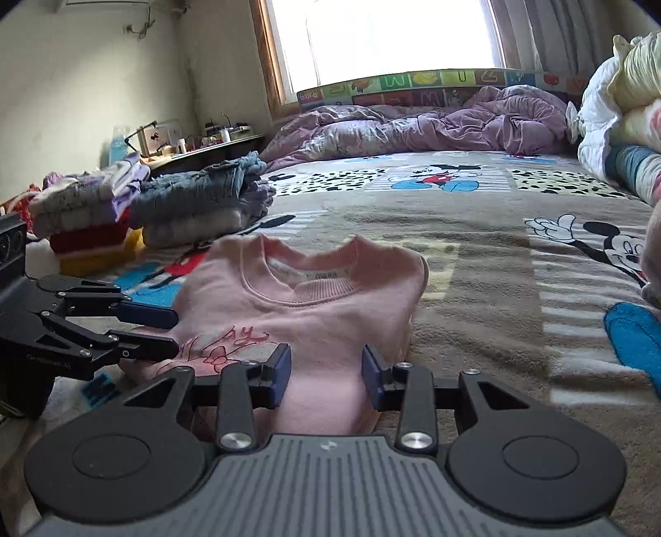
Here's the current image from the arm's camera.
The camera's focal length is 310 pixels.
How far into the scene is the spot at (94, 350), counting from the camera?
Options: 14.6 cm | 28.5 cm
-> 14.6 cm
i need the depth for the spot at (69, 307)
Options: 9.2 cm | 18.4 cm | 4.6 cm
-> 18.4 cm
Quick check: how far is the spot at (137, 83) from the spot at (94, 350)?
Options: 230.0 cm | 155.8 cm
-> 230.0 cm
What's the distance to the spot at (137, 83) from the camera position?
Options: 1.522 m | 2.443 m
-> 1.522 m
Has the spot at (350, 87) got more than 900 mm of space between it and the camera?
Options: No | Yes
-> Yes
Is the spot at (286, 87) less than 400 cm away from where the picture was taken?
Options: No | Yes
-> Yes
